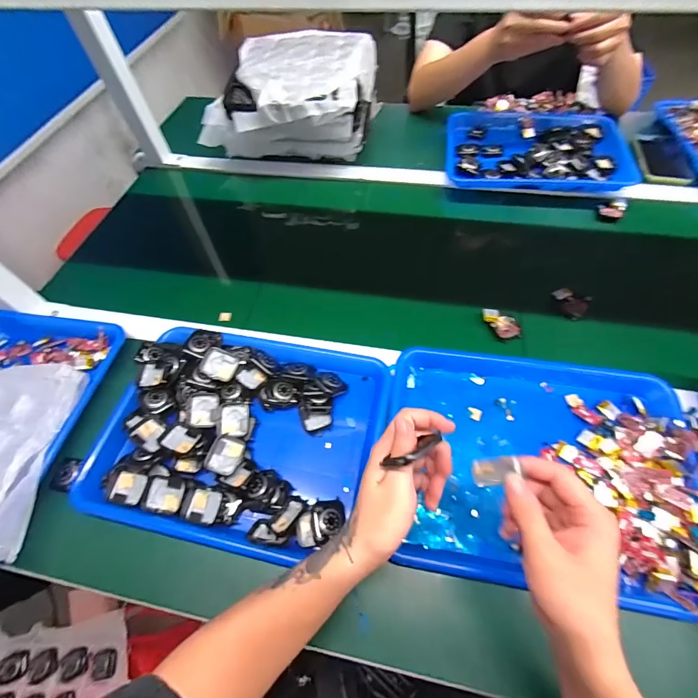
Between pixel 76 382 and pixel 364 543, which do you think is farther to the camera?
pixel 76 382

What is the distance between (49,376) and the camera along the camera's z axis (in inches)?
17.81

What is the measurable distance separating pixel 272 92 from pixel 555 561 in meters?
0.778

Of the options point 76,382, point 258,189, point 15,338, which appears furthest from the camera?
point 258,189

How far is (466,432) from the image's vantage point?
1.423ft

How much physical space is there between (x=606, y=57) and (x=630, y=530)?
28.13 inches

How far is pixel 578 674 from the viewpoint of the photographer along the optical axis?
24.4cm

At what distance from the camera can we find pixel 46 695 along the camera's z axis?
0.557m

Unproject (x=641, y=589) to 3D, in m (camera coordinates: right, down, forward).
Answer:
(0.281, 0.231, 0.345)

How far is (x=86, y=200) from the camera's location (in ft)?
4.127

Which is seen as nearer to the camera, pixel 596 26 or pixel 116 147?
pixel 596 26

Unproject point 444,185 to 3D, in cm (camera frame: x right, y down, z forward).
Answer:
(18.4, -31.6, 69.0)

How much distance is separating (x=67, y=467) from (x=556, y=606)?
0.521 metres

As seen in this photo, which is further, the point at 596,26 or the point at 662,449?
the point at 596,26

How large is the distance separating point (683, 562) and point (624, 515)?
0.055 meters

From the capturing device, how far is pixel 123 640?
0.589 m

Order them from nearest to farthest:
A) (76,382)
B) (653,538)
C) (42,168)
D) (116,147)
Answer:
(653,538) < (76,382) < (42,168) < (116,147)

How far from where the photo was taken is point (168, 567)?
0.485 meters

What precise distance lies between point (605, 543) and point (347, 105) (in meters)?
0.704

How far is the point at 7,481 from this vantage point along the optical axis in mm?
389

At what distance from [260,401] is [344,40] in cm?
75.1

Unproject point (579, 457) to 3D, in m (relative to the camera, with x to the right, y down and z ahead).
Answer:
(0.260, 0.122, 0.403)

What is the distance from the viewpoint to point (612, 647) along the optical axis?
238 mm
